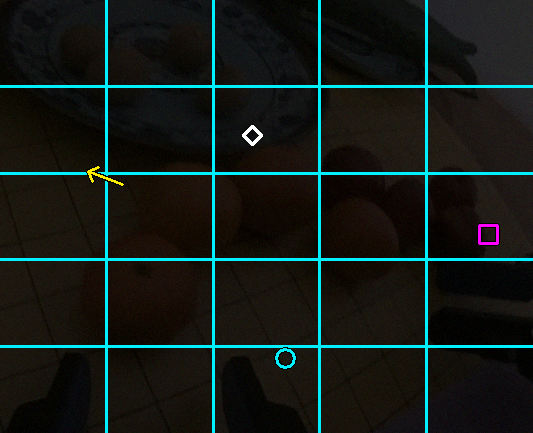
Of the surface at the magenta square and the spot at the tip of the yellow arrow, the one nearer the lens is the spot at the tip of the yellow arrow.
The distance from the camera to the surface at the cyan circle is 151 mm.
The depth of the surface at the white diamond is 198 mm.
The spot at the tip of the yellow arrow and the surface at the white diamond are 76 mm apart.
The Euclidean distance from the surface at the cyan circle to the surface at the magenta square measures 190 mm.
